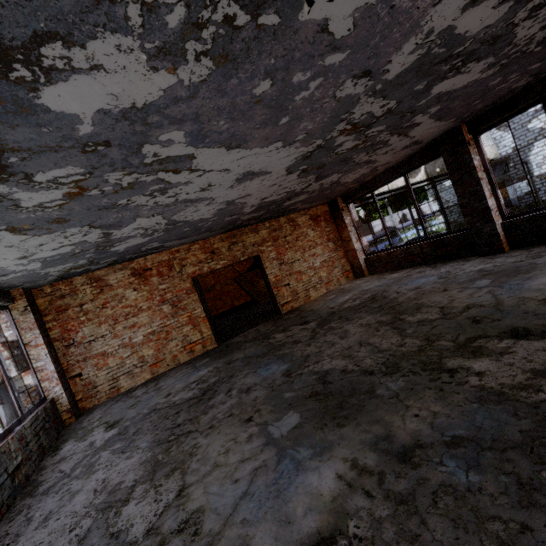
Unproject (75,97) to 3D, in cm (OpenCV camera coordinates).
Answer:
(-131, -117, 182)

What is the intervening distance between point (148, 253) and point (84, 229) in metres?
3.50

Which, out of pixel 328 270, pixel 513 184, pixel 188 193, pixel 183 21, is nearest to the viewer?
pixel 183 21

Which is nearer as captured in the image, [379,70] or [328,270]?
[379,70]

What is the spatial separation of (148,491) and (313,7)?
172 inches

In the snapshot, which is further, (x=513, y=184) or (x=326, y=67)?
(x=513, y=184)

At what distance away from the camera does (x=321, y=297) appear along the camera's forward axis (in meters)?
9.73

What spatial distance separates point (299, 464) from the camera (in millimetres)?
2365

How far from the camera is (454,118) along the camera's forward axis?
5.68 metres

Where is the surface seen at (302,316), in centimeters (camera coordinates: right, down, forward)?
(84, 126, 782)

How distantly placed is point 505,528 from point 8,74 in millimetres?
3600

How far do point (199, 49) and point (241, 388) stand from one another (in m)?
4.27

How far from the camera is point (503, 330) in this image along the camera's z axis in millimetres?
3230

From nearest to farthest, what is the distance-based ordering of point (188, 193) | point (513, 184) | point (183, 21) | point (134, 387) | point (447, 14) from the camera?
point (183, 21), point (447, 14), point (188, 193), point (134, 387), point (513, 184)

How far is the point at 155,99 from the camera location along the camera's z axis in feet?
6.87

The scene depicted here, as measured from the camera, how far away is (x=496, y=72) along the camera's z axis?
4098 millimetres

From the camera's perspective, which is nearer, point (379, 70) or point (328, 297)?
point (379, 70)

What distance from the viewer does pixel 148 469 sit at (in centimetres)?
315

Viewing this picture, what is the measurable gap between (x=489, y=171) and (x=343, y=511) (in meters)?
7.69

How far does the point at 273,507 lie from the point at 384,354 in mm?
2381

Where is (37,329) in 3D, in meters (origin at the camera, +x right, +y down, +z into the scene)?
(-5.20, 1.25, 6.04)

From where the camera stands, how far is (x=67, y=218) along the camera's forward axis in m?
3.55

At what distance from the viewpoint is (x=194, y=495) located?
2473mm
